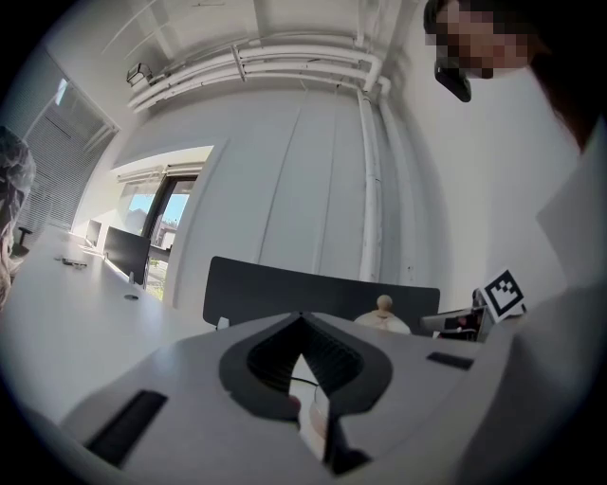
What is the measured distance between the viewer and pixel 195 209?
2.393 feet

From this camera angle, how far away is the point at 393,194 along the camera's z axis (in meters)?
0.773

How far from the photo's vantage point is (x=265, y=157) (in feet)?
2.678

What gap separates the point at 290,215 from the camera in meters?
0.734

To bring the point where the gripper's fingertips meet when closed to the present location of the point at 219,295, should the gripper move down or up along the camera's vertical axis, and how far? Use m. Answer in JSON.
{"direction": "down", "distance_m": 0.117}

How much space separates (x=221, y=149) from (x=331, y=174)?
2.583ft

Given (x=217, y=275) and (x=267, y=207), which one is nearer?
(x=217, y=275)

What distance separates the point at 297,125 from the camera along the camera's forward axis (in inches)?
34.87

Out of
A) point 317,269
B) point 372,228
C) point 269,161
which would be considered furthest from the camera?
point 269,161

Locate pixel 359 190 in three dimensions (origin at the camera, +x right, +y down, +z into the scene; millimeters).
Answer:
(332, -303, 767)

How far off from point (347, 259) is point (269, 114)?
1267 millimetres

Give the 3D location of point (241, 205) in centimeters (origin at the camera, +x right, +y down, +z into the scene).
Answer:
(-34.0, -21.2, 74.6)

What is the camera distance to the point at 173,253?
0.659 metres

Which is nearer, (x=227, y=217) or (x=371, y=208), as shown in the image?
(x=371, y=208)

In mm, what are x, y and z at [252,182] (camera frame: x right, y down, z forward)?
(-292, -358, 777)

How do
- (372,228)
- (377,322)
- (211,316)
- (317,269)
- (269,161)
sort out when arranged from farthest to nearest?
1. (269,161)
2. (317,269)
3. (372,228)
4. (211,316)
5. (377,322)

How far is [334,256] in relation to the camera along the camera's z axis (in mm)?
690

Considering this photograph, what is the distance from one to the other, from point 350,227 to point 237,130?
3.651 ft

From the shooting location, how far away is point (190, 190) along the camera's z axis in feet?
3.561

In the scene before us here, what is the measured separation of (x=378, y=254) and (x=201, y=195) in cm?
104.4

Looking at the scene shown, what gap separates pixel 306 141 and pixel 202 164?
2.977 feet

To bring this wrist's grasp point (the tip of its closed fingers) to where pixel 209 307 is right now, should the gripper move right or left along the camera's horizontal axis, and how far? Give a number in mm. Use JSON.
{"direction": "left", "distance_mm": 324}

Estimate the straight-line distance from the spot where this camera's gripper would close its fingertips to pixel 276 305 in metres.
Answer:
0.325

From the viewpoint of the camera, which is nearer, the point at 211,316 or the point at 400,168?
the point at 211,316

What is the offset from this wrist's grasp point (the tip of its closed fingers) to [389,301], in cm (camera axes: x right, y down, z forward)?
(12.4, 3.6, 7.9)

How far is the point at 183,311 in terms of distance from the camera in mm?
615

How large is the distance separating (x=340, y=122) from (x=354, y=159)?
41.1 centimetres
